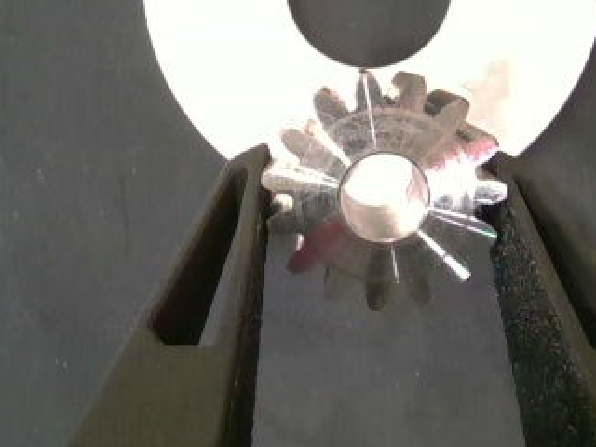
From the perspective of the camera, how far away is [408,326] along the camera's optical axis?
207 mm

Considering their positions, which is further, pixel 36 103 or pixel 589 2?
pixel 36 103

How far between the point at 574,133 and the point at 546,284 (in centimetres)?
11.9

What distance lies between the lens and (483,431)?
213mm

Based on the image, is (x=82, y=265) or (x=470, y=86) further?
(x=82, y=265)

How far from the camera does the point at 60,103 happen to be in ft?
0.65

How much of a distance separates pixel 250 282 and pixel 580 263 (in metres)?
0.05

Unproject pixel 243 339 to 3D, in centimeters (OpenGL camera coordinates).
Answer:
(-0.7, -1.5, -8.1)

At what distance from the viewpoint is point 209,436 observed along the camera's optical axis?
0.07 m

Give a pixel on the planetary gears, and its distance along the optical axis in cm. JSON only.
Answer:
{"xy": [379, 196], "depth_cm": 10.3}

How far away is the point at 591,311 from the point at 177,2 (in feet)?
0.48

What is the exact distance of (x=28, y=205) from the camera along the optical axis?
0.21 metres

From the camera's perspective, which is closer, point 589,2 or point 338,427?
point 589,2

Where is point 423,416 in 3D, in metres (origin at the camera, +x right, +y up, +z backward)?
(0.044, -0.067, -0.214)

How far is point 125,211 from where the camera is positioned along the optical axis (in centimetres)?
20.5

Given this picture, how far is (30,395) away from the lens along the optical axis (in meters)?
0.23

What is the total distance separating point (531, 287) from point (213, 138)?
0.12 m

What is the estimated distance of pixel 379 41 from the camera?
184mm
